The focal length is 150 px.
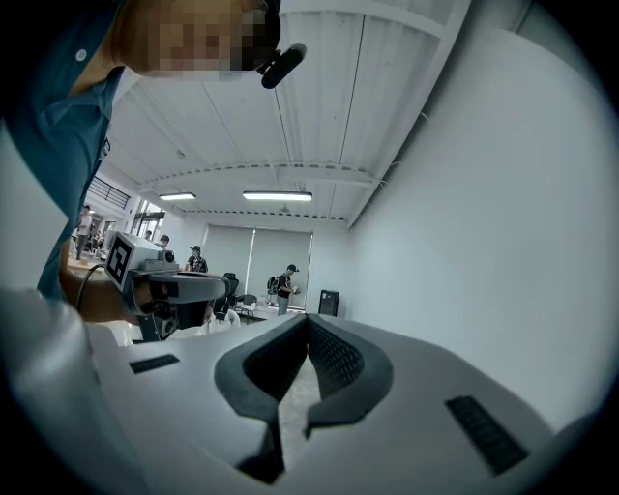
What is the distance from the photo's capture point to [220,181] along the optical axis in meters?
2.177

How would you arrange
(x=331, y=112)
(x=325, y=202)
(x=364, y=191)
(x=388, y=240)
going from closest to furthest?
(x=331, y=112) < (x=388, y=240) < (x=364, y=191) < (x=325, y=202)

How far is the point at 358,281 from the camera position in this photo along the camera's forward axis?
2.861 m

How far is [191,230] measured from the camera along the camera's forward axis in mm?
3966

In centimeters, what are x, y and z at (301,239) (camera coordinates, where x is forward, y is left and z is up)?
(392.9, 26.7, 14.7)

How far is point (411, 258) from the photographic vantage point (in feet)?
4.106

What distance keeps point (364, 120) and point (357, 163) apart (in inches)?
27.03

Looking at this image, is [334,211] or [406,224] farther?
[334,211]

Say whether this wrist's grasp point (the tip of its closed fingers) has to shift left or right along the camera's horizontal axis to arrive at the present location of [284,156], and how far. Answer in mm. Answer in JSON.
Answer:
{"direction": "left", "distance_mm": 358}

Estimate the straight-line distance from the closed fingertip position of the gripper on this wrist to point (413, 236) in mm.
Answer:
1523

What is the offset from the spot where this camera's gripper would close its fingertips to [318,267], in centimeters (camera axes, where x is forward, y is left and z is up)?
(352.5, -19.7, -51.6)

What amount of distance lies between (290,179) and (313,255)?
210.8cm

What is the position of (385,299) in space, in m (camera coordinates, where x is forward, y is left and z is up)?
(1.657, -0.932, -0.686)

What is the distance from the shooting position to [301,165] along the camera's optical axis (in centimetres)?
200.6

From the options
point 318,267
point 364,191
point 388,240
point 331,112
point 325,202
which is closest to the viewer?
point 331,112

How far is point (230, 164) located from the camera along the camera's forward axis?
199.5 centimetres

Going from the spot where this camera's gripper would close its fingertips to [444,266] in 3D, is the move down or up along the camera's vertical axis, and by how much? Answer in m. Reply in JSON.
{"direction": "down", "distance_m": 0.102}

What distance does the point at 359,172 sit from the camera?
1957 mm

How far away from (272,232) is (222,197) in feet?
5.157

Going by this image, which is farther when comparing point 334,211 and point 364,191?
point 334,211

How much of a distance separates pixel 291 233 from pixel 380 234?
249.2 cm

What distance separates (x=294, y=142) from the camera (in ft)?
5.235

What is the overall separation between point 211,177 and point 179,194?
3.230 feet

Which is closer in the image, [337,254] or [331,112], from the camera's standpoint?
[331,112]

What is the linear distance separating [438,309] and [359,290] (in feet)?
6.511

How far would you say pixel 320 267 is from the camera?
3.627 meters

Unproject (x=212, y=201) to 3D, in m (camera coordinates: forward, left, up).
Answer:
(3.266, 2.545, 1.113)
